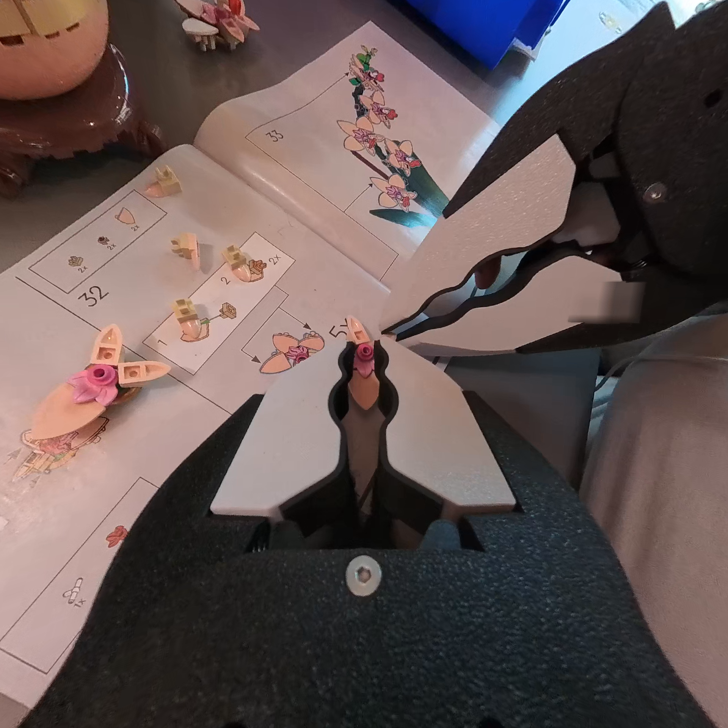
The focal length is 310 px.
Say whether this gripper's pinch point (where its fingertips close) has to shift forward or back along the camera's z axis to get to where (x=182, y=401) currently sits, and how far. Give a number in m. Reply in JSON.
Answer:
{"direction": "back", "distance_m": 0.018}

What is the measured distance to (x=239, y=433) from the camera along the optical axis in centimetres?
8.2

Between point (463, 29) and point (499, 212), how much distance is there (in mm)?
240

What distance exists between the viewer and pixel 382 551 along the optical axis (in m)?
0.053

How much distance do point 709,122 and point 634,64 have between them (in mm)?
27

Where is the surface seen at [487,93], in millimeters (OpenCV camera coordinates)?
(102, -225, 254)

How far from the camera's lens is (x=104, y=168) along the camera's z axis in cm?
14.3

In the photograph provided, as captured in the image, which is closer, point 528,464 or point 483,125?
point 528,464

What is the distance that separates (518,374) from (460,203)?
4.42 inches

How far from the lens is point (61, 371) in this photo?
4.61 inches

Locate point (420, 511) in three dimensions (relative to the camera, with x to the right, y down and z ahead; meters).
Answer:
(0.013, 0.033, 0.068)

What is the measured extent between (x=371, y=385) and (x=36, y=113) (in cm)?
16.8

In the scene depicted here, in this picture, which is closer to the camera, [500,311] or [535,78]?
[500,311]

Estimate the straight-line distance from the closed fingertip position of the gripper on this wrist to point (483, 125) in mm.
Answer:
224

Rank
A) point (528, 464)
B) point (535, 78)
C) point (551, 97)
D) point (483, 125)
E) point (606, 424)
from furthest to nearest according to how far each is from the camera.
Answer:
point (535, 78) > point (483, 125) > point (606, 424) > point (551, 97) > point (528, 464)

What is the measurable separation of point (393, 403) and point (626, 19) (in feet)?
2.071

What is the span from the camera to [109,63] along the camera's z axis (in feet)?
0.430

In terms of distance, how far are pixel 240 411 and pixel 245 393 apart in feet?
0.159

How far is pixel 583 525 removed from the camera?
60 millimetres

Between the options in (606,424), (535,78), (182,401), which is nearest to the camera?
(182,401)

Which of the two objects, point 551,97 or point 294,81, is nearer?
point 551,97

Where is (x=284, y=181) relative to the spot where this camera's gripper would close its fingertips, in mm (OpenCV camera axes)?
(-43, -89, 20)

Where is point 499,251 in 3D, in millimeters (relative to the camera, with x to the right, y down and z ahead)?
(51, -42, 114)

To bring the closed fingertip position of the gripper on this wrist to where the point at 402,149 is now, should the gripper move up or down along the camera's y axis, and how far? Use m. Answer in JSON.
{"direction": "up", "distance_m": 0.136}

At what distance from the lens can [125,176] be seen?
14.5 centimetres

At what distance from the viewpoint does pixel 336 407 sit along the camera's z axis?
0.312ft

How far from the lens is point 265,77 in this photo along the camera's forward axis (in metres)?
0.188
